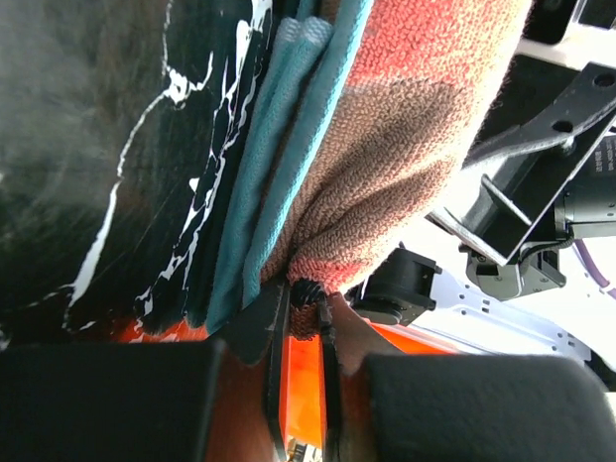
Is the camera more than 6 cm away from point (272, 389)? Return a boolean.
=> true
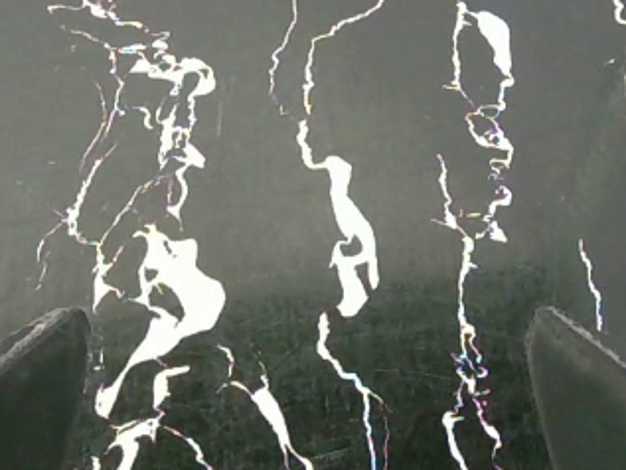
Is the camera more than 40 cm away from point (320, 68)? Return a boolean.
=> false
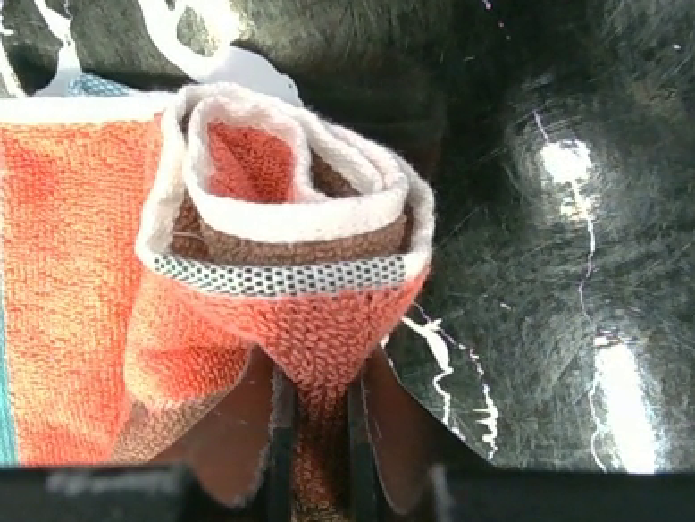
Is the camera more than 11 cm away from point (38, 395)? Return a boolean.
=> true
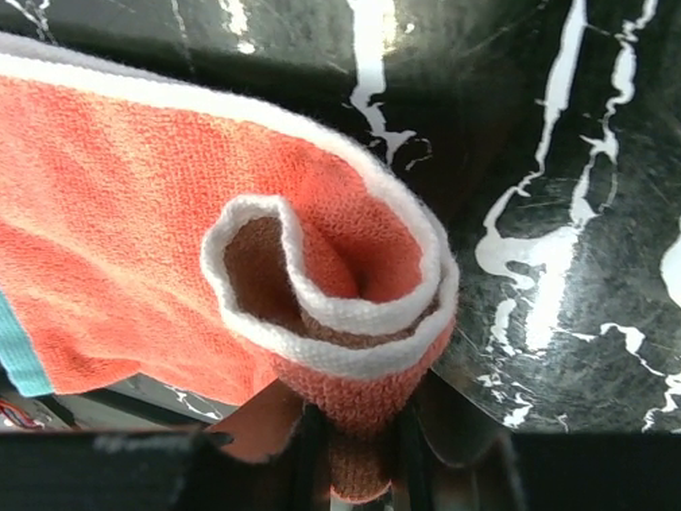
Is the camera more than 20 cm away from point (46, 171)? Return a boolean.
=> false
